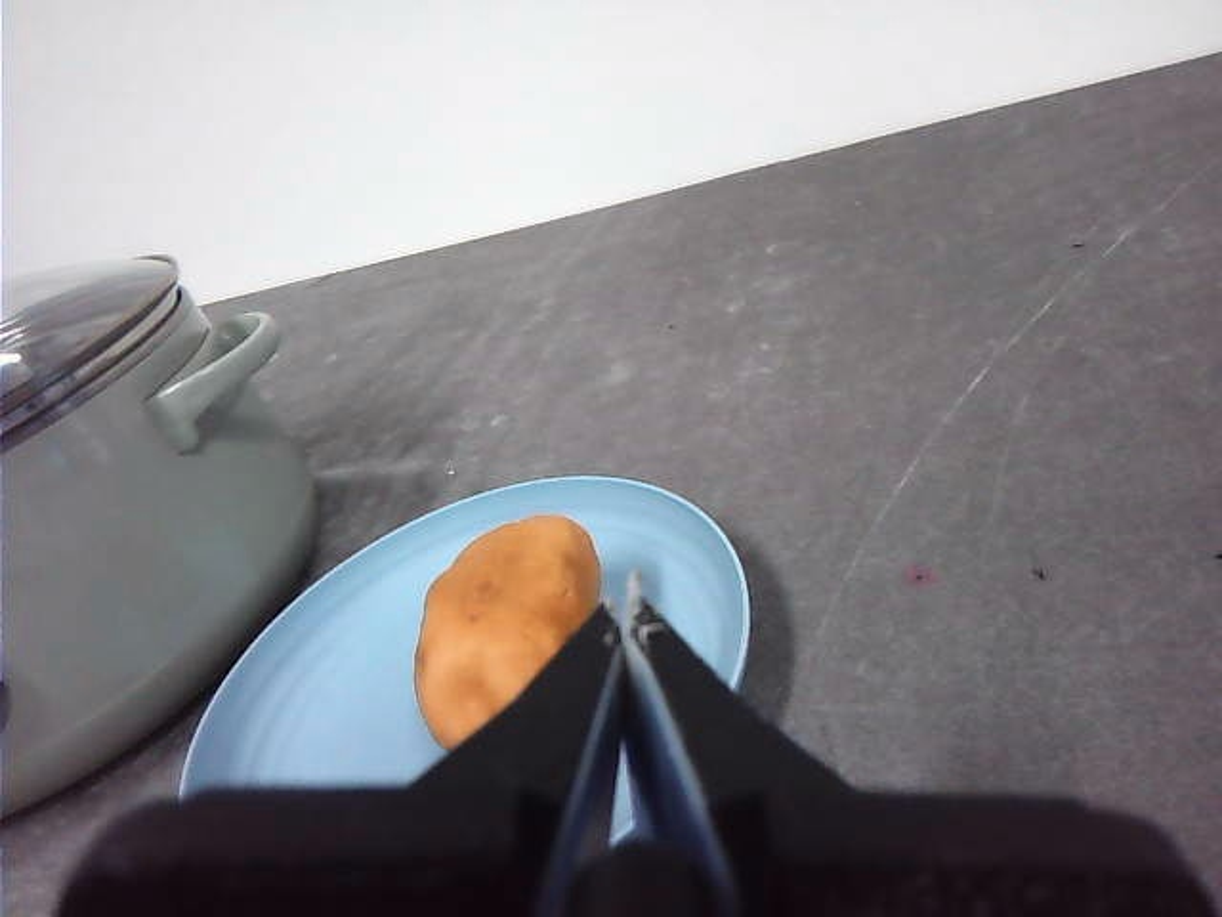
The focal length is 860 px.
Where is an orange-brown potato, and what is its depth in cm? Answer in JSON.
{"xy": [520, 587], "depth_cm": 26.9}
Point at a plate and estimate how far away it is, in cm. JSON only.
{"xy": [316, 707], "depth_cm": 32.1}
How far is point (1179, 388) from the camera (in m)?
0.335
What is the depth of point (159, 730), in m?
0.348
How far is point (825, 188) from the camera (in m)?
0.645
